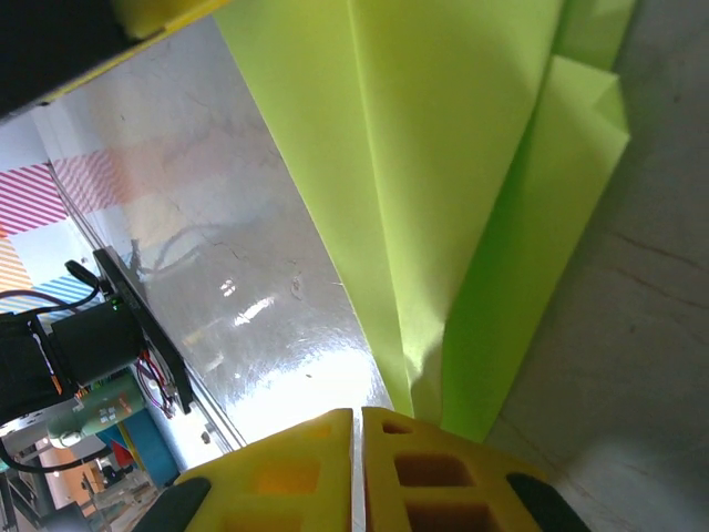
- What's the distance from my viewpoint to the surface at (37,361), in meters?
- Approximately 0.334 m.
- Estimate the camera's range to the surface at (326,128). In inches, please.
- I'd say 3.4 in.
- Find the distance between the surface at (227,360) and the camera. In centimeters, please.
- Looks like 22.1 cm.
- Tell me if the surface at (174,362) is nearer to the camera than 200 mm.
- No
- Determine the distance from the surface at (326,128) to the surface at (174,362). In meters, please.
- My estimate is 0.297 m.
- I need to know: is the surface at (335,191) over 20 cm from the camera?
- No
